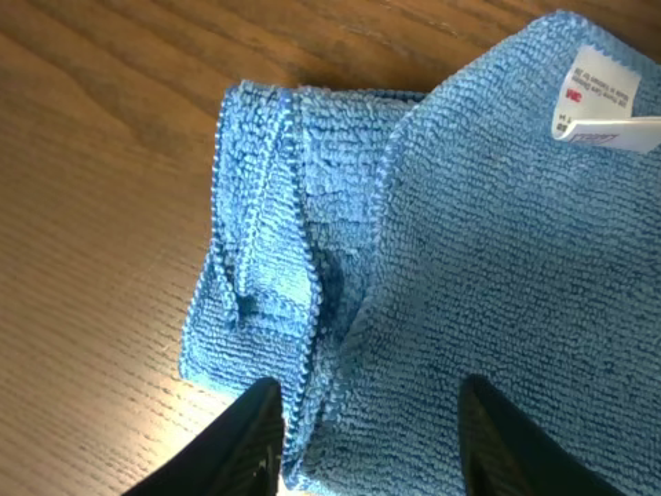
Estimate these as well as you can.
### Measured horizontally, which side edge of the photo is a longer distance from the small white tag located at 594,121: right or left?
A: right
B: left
B: left

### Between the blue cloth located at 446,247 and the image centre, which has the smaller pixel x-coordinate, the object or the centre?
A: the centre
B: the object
A: the centre

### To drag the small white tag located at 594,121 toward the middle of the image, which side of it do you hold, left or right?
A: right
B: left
B: left

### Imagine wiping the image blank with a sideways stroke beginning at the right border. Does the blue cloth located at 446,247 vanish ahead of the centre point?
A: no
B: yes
B: yes

